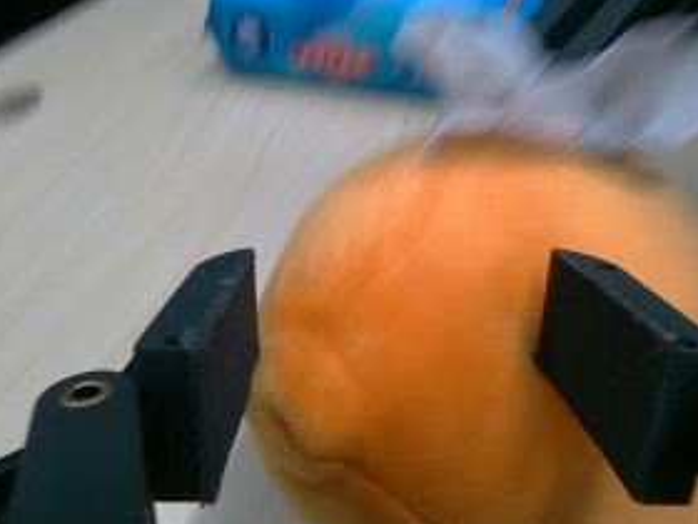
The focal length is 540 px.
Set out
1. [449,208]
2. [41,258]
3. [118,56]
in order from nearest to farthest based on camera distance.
1. [449,208]
2. [41,258]
3. [118,56]

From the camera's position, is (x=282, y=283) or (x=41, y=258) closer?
(x=282, y=283)

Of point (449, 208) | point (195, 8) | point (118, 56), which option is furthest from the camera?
point (195, 8)

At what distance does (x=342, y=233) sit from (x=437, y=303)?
0.090ft

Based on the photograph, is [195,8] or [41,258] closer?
[41,258]

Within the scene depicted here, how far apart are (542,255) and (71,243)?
0.248 metres

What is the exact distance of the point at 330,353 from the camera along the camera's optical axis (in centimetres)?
10.6

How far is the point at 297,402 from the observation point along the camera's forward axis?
9.8 cm

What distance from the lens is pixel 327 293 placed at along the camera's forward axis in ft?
0.393

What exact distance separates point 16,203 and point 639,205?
31.5cm

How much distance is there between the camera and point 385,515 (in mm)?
113

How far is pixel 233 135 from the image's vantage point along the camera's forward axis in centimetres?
33.2

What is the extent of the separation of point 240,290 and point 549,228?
0.069m

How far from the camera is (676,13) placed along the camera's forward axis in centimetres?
13.2

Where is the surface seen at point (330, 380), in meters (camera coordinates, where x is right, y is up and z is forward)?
(-0.004, -0.023, 0.105)

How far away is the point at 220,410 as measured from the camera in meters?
0.078

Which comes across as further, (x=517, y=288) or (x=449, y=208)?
(x=449, y=208)

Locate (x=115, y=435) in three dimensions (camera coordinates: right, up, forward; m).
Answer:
(-0.025, -0.019, 0.058)

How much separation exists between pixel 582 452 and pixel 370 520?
1.89 inches

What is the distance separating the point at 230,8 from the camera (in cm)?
34.7

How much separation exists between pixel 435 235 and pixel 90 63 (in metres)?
0.409

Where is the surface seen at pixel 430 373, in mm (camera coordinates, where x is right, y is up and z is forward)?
(17, -23, 113)

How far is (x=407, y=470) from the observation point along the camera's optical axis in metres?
0.110
